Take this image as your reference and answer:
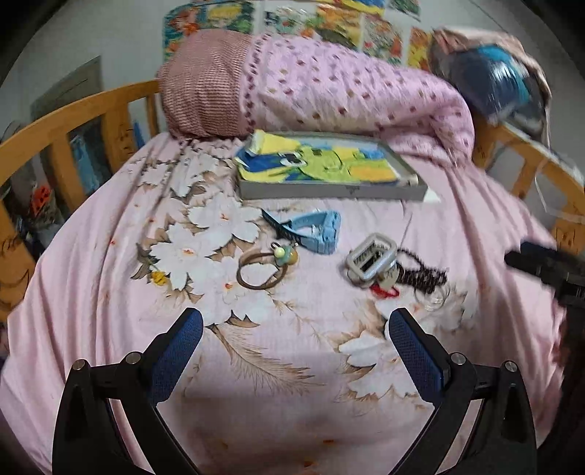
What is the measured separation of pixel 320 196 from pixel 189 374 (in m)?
0.307

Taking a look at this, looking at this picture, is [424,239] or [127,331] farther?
[424,239]

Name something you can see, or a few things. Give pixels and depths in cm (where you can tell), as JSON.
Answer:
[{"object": "blue watch", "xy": [310, 232]}, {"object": "wooden bed rail", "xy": [73, 117]}, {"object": "grey watch", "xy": [371, 261], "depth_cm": 24.1}, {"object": "pink floral bedsheet", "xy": [292, 365], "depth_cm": 16.7}, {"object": "striped pillow", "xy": [204, 80], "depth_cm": 41.8}, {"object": "dark bead necklace", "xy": [420, 274]}]

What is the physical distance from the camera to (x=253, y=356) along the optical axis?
171mm

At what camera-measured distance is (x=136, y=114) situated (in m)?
0.911

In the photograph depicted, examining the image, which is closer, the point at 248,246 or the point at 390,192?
the point at 248,246

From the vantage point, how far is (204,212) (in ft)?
1.025

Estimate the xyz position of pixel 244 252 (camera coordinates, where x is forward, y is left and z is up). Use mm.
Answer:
(262, 58, -8)

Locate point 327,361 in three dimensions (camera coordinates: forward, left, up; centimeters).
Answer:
(17.2, -2.9, -9.8)

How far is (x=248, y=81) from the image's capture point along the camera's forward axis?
1.423ft

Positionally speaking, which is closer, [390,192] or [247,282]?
[247,282]

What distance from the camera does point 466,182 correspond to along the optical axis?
451 mm

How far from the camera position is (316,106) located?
458 millimetres

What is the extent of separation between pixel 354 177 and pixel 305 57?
14.95 inches

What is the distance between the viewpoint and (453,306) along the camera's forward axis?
210 millimetres

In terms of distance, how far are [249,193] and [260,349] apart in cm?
24.0

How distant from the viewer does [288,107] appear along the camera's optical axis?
45.9 cm

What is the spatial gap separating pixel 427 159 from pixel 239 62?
0.584m
